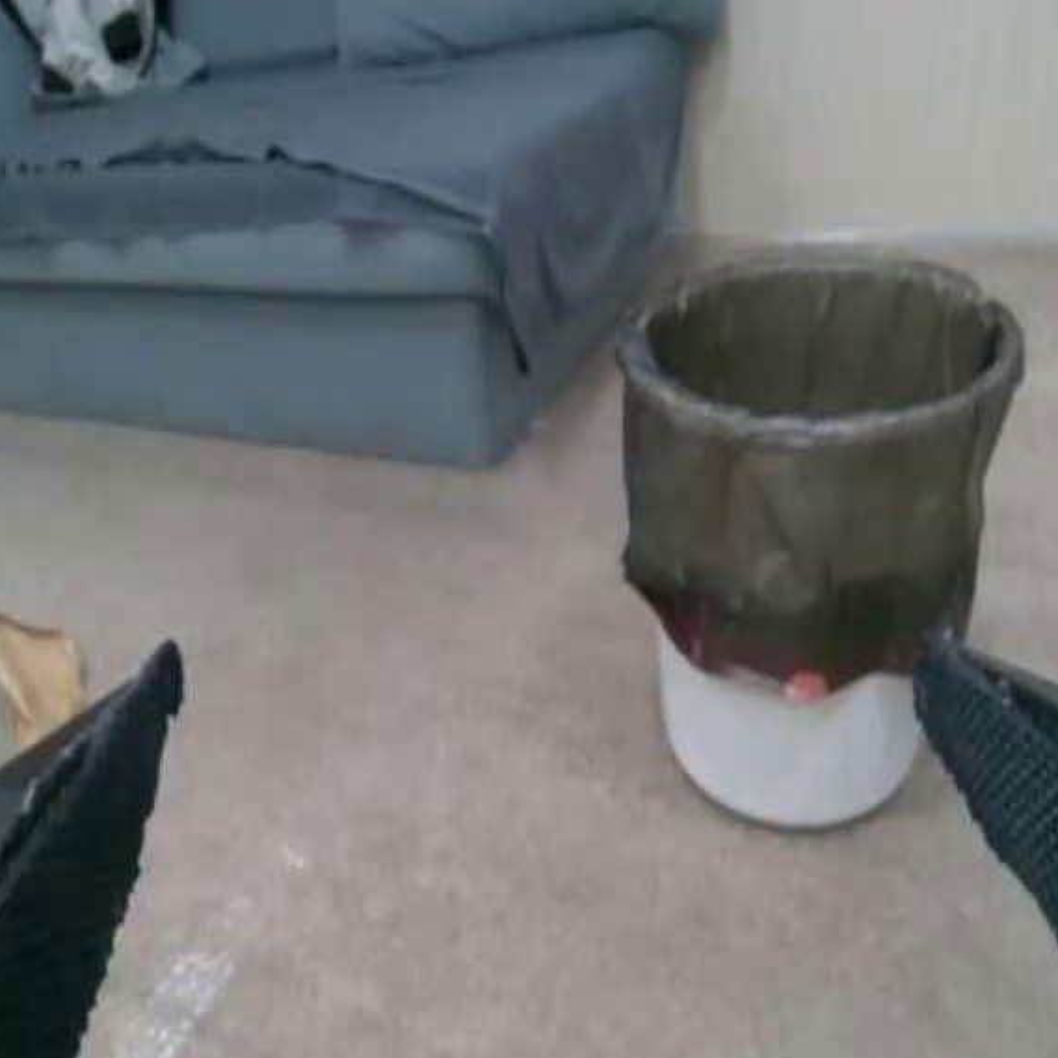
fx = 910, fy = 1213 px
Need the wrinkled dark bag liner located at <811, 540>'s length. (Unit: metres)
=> approximately 0.281 metres
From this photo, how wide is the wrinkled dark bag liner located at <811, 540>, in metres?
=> approximately 0.201 metres
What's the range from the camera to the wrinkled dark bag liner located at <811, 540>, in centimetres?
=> approximately 49.1 centimetres
